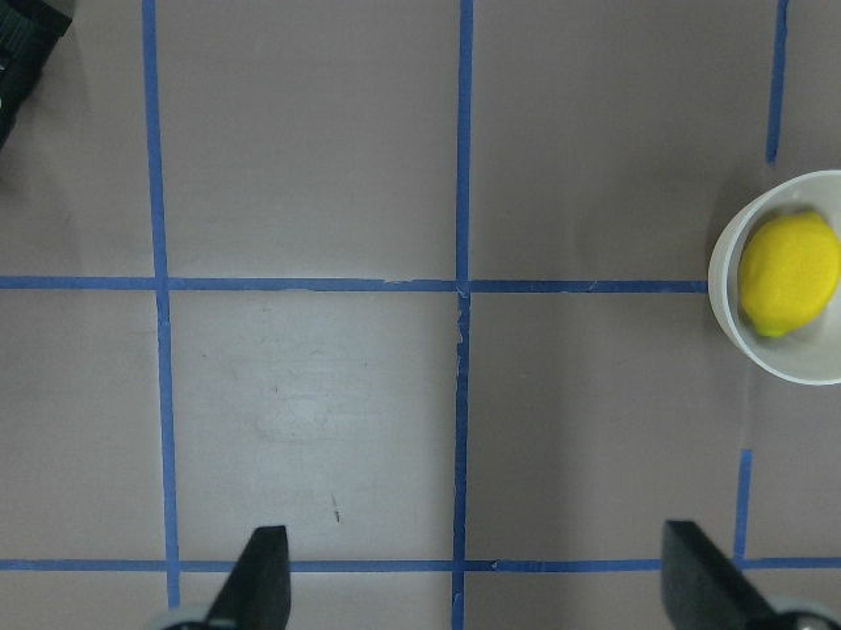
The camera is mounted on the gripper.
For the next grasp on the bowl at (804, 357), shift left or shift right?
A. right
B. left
A.
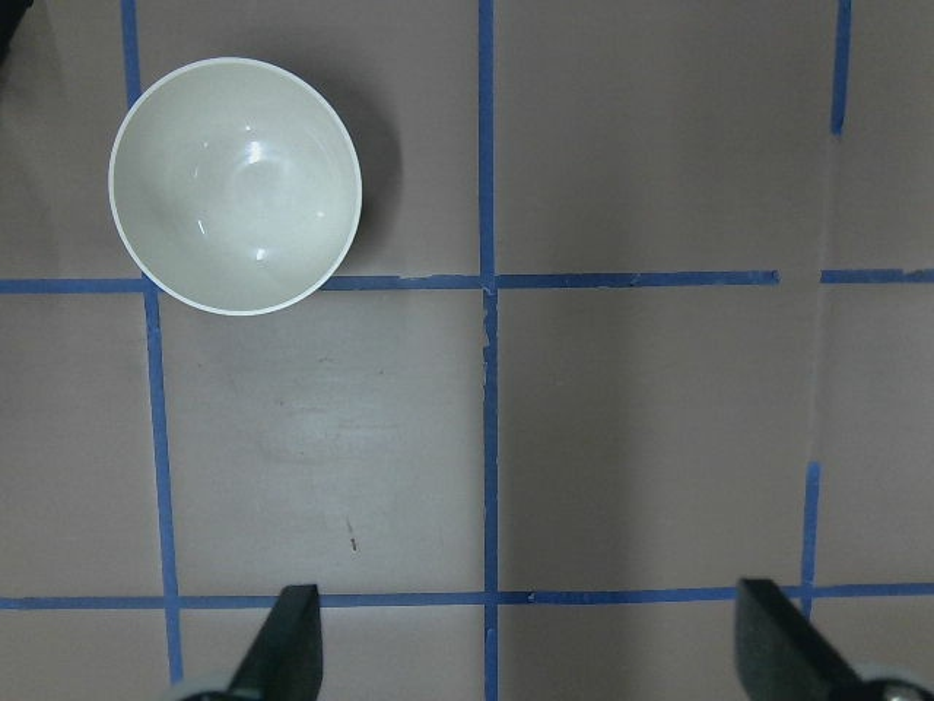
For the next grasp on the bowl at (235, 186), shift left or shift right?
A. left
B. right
A.
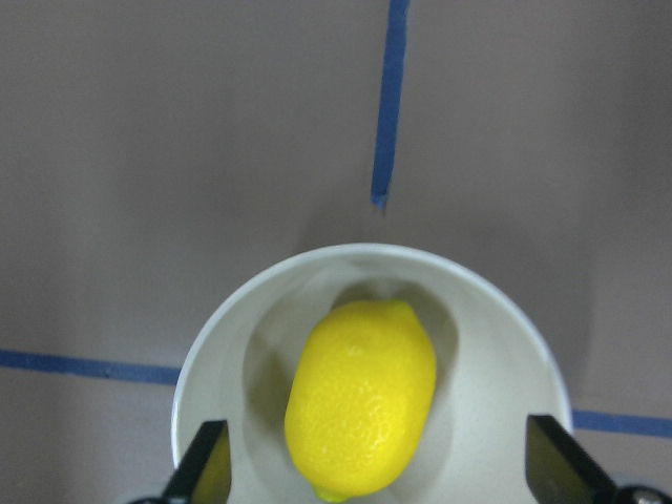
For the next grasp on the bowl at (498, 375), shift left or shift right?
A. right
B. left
A.
